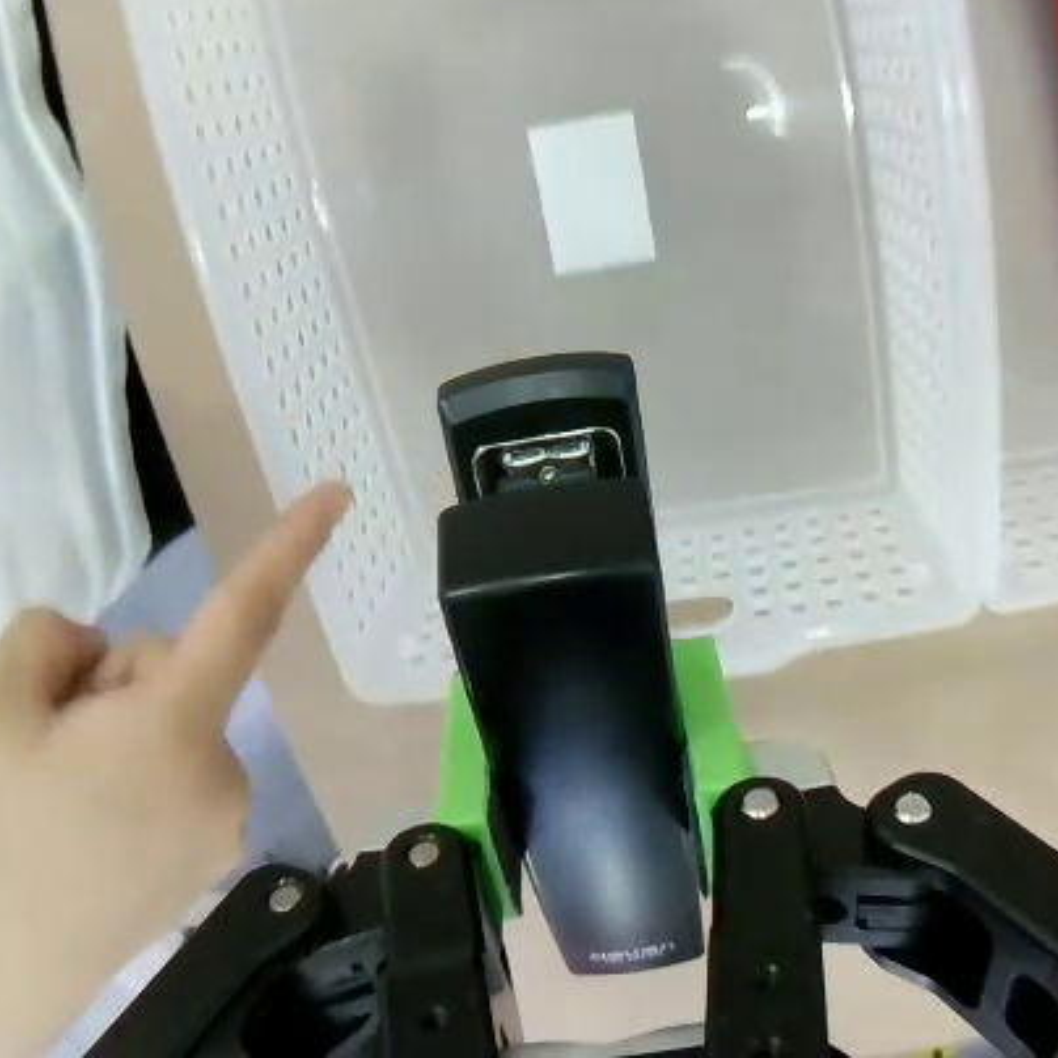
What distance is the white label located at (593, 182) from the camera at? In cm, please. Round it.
30 centimeters
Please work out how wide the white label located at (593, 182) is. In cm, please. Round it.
3 centimeters
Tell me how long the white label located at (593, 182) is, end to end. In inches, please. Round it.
2 inches
